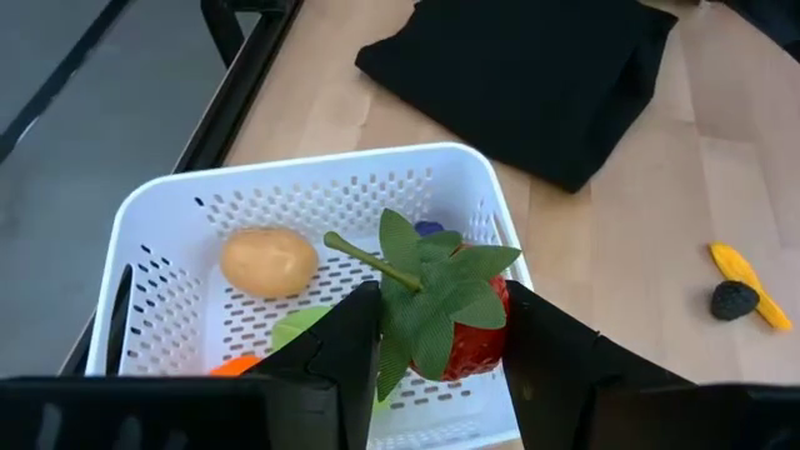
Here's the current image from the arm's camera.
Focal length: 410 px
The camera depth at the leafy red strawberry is 0.09 m.
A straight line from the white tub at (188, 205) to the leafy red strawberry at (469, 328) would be 0.20 m long.
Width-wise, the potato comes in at 0.06 m.
